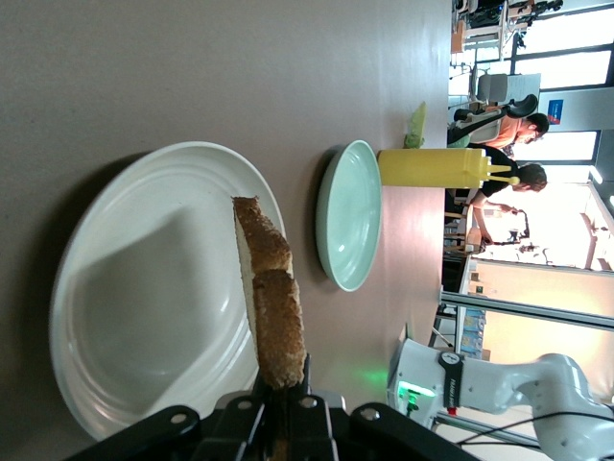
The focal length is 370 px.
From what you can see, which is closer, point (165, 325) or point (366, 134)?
point (165, 325)

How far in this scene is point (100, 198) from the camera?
0.184 meters

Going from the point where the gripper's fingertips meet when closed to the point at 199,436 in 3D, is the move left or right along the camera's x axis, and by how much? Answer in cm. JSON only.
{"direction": "left", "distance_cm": 2.3}

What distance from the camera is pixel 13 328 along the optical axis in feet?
0.572

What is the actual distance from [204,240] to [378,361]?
59.4 cm

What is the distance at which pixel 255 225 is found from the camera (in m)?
0.168

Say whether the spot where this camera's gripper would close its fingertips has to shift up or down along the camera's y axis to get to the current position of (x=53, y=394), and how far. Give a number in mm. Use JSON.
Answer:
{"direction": "down", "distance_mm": 21}

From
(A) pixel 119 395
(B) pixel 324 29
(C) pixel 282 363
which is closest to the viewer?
(C) pixel 282 363

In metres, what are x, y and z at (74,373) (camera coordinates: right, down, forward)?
(-0.121, 0.071, 0.189)

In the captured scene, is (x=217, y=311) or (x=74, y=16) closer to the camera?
(x=74, y=16)

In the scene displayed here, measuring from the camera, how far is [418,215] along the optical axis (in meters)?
1.017

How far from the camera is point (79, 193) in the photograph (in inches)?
7.73

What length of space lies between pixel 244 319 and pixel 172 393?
0.270 feet

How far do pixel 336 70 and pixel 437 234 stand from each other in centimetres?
101.9

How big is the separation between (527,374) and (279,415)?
0.878 metres

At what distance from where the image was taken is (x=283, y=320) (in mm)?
128

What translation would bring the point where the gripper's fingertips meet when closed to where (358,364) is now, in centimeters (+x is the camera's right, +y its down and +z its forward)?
(9.4, 16.3, 47.8)

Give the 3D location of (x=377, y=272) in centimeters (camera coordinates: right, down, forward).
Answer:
(12.7, 7.1, 70.1)

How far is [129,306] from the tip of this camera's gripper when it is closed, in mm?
107

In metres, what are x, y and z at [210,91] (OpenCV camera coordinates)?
(-0.074, -0.107, 0.277)

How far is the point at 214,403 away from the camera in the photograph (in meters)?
0.278

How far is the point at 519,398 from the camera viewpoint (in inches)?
31.92

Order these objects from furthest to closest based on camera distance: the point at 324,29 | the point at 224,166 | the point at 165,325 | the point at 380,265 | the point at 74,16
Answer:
the point at 380,265 > the point at 324,29 > the point at 224,166 > the point at 165,325 > the point at 74,16

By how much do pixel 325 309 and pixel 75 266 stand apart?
1.160 feet

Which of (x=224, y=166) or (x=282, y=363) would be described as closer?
(x=282, y=363)

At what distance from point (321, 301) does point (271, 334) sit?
36.4 cm

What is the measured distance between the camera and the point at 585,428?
0.703 meters
